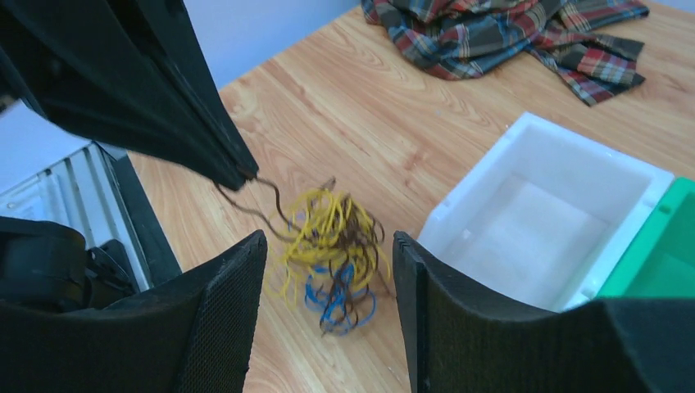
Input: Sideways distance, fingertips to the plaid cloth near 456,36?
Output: Estimate: 15.4 cm to the right.
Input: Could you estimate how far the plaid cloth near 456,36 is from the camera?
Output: It's roughly 46.7 cm from the lens.
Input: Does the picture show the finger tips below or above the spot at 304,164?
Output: The finger tips appear below the spot at 304,164 in the picture.
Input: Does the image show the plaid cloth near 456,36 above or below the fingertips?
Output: In the image, the plaid cloth near 456,36 is above the fingertips.
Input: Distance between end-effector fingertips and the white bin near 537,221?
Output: About 27.5 cm from the white bin near 537,221.
